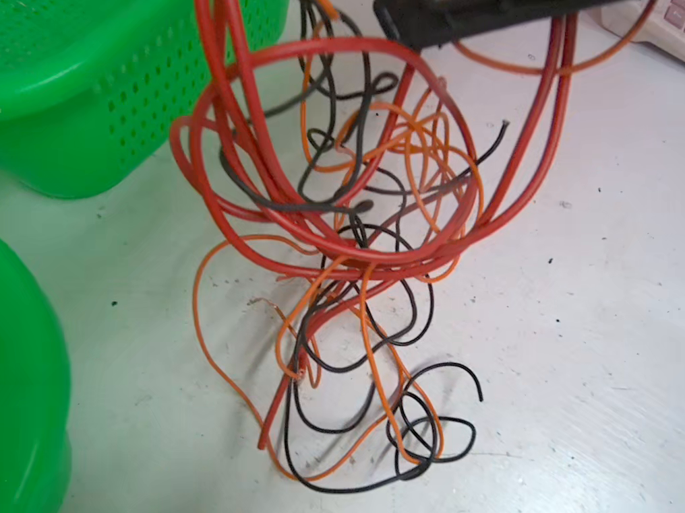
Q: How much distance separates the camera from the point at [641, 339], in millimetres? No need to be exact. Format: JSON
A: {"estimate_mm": 242}
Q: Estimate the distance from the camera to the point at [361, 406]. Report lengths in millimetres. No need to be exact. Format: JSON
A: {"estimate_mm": 212}
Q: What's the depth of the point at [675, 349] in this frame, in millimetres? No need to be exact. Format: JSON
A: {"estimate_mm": 241}
